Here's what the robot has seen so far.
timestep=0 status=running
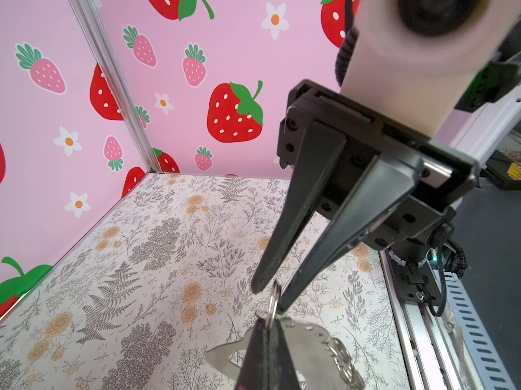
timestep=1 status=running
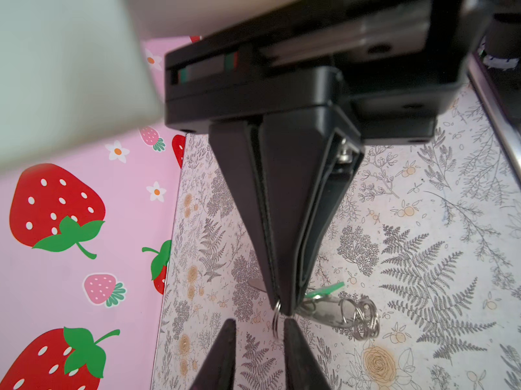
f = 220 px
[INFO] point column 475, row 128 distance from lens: 29.4 centimetres
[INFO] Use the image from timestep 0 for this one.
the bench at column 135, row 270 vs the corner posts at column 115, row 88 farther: The corner posts
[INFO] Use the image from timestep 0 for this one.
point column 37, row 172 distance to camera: 50.4 centimetres
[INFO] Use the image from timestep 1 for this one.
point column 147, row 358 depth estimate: 55.6 centimetres
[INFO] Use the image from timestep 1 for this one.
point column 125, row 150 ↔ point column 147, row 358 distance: 54.3 centimetres
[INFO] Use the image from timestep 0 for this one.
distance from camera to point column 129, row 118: 72.8 centimetres
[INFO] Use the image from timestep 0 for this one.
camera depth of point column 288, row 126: 12.6 centimetres
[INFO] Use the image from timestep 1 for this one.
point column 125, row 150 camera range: 65.7 centimetres
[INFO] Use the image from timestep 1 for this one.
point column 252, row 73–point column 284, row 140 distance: 2.2 centimetres
